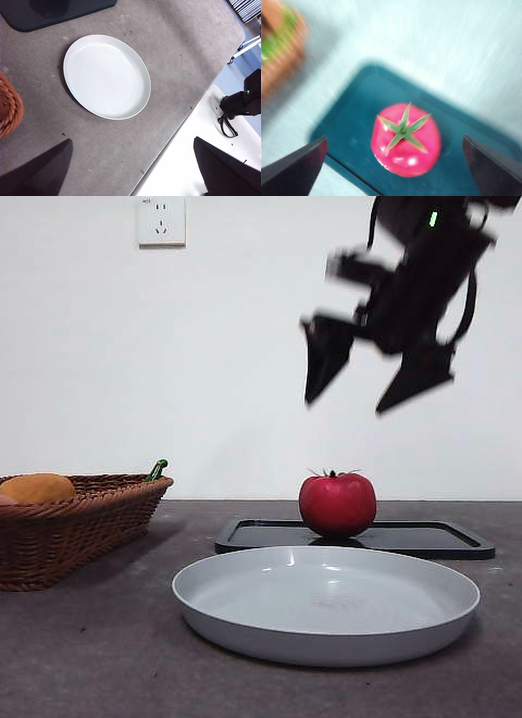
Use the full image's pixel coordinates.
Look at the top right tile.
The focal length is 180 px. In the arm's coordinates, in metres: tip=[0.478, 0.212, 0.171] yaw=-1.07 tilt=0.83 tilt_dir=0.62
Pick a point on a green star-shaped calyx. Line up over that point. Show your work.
Green star-shaped calyx: pixel (404, 129)
Going straight down, the gripper lands at: (403, 156)
Error right in the image ≈ 0.001 m
Error up in the image ≈ 0.025 m
Image right, in the arm's axes = (cos(yaw), sin(yaw)) = (cos(-1.07), sin(-1.07)) = (0.480, -0.877)
Image up, in the arm's axes = (-sin(yaw), cos(yaw)) = (0.877, 0.480)
Move = error right × image right + error up × image up = 0.001 × (0.480, -0.877) + 0.025 × (0.877, 0.480) = (0.022, 0.011) m
Goal = tip + move = (0.478, 0.212) + (0.022, 0.011) = (0.500, 0.223) m
Length of the move = √(0.022² + 0.011²) = 0.025 m
Lined up to begin with (within 0.02 m)? 0.025 ≥ 0.02, so no
